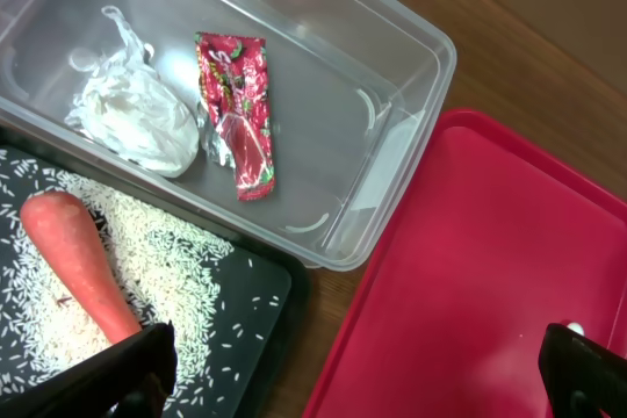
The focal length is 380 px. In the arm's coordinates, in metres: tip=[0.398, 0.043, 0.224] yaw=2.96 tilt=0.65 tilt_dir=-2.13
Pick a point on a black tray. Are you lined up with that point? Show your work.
Black tray: at (250, 295)
Where the gripper would land if lowered vertically: (286, 286)
Gap right in the image ≈ -0.029 m
Gap up in the image ≈ -0.007 m
Image right, in the arm's axes = (cos(yaw), sin(yaw)) = (cos(2.96), sin(2.96)) = (-0.984, 0.181)
Image up, in the arm's axes = (-sin(yaw), cos(yaw)) = (-0.181, -0.984)
Move = gap right × image right + gap up × image up = -0.029 × (-0.984, 0.181) + (-0.007) × (-0.181, -0.984) = (0.030, 0.002) m
Target = tip + move = (0.398, 0.043) + (0.030, 0.002) = (0.428, 0.045) m
Length of the move = √(0.030² + 0.002²) = 0.030 m
Lined up (within 0.02 m)? 0.030 ≥ 0.02, so no
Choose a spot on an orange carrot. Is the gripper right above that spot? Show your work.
Orange carrot: at (83, 261)
Where the gripper would land if lowered vertically: (286, 286)
Gap right in the image ≈ -0.140 m
Gap up in the image ≈ 0.019 m
Image right, in the arm's axes = (cos(yaw), sin(yaw)) = (cos(2.96), sin(2.96)) = (-0.984, 0.181)
Image up, in the arm's axes = (-sin(yaw), cos(yaw)) = (-0.181, -0.984)
Move = gap right × image right + gap up × image up = -0.140 × (-0.984, 0.181) + 0.019 × (-0.181, -0.984) = (0.134, -0.044) m
Target = tip + move = (0.398, 0.043) + (0.134, -0.044) = (0.532, -0.001) m
Length of the move = √(0.134² + (-0.044)²) = 0.141 m
Lined up (within 0.02 m)? 0.141 ≥ 0.02, so no
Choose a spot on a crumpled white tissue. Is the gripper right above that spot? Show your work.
Crumpled white tissue: at (135, 110)
Where the gripper would land if lowered vertically: (286, 286)
Gap right in the image ≈ -0.111 m
Gap up in the image ≈ 0.124 m
Image right, in the arm's axes = (cos(yaw), sin(yaw)) = (cos(2.96), sin(2.96)) = (-0.984, 0.181)
Image up, in the arm's axes = (-sin(yaw), cos(yaw)) = (-0.181, -0.984)
Move = gap right × image right + gap up × image up = -0.111 × (-0.984, 0.181) + 0.124 × (-0.181, -0.984) = (0.087, -0.142) m
Target = tip + move = (0.398, 0.043) + (0.087, -0.142) = (0.485, -0.099) m
Length of the move = √(0.087² + (-0.142)²) = 0.167 m
Lined up (within 0.02 m)? 0.167 ≥ 0.02, so no
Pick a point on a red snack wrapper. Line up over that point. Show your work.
Red snack wrapper: at (239, 110)
Where the gripper would land if lowered vertically: (286, 286)
Gap right in the image ≈ -0.043 m
Gap up in the image ≈ 0.142 m
Image right, in the arm's axes = (cos(yaw), sin(yaw)) = (cos(2.96), sin(2.96)) = (-0.984, 0.181)
Image up, in the arm's axes = (-sin(yaw), cos(yaw)) = (-0.181, -0.984)
Move = gap right × image right + gap up × image up = -0.043 × (-0.984, 0.181) + 0.142 × (-0.181, -0.984) = (0.017, -0.148) m
Target = tip + move = (0.398, 0.043) + (0.017, -0.148) = (0.415, -0.105) m
Length of the move = √(0.017² + (-0.148)²) = 0.149 m
Already lined up (within 0.02 m)? 0.149 ≥ 0.02, so no
